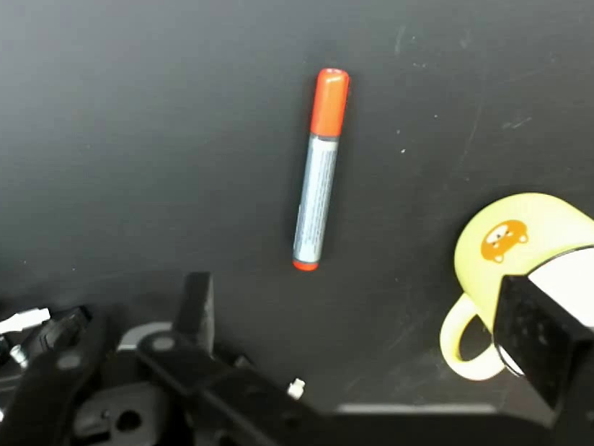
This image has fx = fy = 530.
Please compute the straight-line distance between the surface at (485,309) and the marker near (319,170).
about 12.8 cm
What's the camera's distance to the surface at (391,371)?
about 42.2 cm
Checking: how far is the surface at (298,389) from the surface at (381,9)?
about 27.9 cm
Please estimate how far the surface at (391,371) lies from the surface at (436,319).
about 5.7 cm
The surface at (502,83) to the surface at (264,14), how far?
about 14.9 cm
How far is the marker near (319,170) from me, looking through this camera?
about 32.6 cm
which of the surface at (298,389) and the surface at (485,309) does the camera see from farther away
the surface at (298,389)
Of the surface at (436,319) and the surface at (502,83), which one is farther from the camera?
the surface at (436,319)
